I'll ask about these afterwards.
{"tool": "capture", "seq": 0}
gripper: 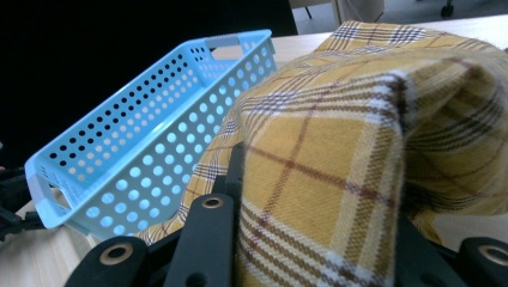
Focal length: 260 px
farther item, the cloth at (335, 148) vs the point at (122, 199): point at (122, 199)
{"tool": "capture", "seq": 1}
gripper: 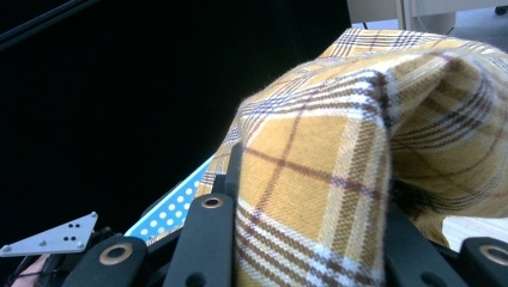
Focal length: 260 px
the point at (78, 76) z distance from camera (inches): 38
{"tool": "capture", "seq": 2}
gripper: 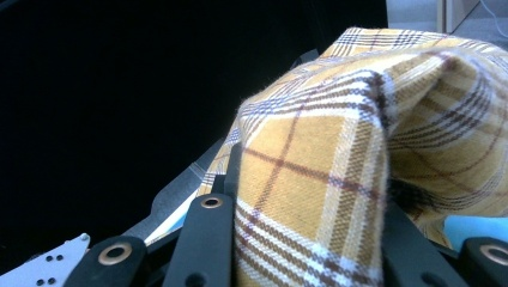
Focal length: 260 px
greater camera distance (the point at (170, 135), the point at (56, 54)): point at (170, 135)
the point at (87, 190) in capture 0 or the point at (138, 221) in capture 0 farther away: point at (87, 190) in capture 0
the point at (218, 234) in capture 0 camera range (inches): 3
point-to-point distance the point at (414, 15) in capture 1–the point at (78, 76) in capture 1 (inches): 64
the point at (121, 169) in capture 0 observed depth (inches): 9
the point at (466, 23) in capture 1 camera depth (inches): 68
